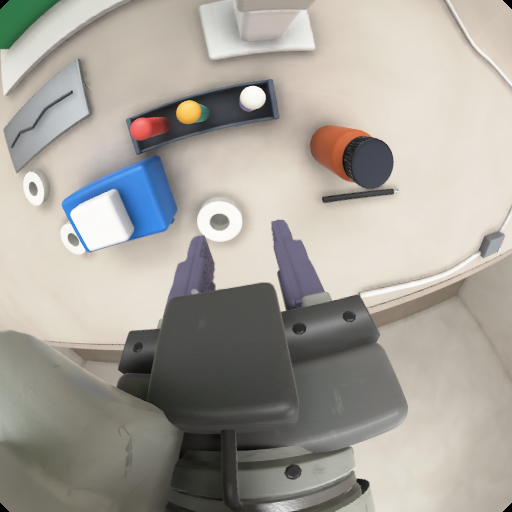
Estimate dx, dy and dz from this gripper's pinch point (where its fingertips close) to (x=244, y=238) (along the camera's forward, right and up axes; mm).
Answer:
(178, -7, 18)

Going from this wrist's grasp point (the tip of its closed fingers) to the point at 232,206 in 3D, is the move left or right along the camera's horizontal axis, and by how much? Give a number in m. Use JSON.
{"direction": "left", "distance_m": 0.021}

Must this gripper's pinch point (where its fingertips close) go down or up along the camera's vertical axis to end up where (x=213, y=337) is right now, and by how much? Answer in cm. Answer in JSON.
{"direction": "down", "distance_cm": 2.7}

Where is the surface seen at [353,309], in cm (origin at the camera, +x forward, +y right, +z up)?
(6.8, 3.4, -1.9)

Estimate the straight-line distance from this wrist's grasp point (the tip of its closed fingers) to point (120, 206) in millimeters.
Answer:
157

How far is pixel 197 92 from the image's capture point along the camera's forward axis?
20.2cm

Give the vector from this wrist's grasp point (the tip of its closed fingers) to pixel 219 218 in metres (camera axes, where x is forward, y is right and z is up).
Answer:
(0.154, -0.043, 0.046)

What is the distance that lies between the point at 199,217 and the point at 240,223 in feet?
0.192

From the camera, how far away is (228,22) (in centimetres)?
13.9

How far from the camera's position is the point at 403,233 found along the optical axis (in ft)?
1.168

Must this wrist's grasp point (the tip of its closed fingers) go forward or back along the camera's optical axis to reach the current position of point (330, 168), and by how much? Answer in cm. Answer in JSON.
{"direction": "forward", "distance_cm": 5.9}

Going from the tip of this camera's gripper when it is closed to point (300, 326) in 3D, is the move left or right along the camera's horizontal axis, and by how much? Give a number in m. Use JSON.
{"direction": "right", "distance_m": 0.026}

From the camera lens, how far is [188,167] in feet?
0.855

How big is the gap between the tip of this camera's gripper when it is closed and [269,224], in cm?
17.4

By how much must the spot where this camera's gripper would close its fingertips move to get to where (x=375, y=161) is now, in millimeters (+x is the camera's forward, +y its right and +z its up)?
(7, 122, 79)

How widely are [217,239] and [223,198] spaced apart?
0.202ft

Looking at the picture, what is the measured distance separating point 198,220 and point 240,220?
0.059 m

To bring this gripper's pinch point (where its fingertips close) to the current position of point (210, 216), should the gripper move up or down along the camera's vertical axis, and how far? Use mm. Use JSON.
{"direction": "up", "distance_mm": 45}

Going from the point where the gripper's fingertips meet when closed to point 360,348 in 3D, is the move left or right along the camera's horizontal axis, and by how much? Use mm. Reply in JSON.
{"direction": "right", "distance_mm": 43}

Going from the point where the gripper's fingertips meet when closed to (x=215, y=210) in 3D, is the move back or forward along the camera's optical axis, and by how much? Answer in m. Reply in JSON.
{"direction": "forward", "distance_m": 0.126}
